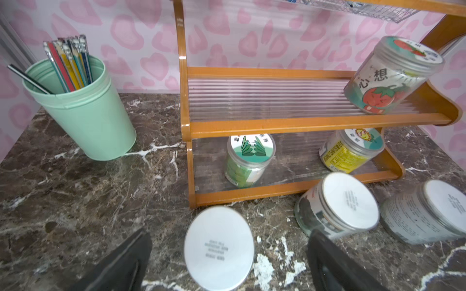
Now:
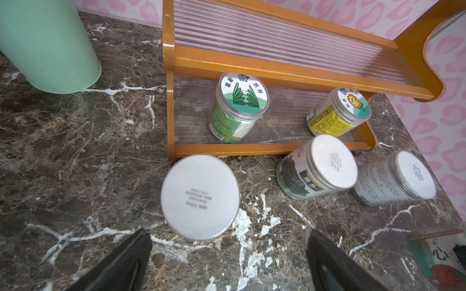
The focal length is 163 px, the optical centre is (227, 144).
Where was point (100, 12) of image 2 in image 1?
[136, 89]
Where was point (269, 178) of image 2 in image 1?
[288, 219]
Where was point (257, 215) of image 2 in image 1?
[280, 260]
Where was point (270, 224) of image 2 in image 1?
[294, 270]
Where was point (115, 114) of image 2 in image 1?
[146, 171]
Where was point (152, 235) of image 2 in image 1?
[178, 285]
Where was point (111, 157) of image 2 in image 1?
[143, 211]
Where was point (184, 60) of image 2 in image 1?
[197, 133]
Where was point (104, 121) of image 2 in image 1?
[138, 178]
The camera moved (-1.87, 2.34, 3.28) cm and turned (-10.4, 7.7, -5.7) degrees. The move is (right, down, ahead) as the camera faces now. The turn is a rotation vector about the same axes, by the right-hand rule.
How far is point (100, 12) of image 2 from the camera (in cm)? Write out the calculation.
In image 1: (136, 89)
Lens distortion: small, but non-square pixels can throw off triangulation
Depth by eye ~ 38.4 cm
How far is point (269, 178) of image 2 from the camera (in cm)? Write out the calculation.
In image 1: (288, 219)
Lens distortion: small, but non-square pixels can throw off triangulation
Depth by eye ~ 31.6 cm
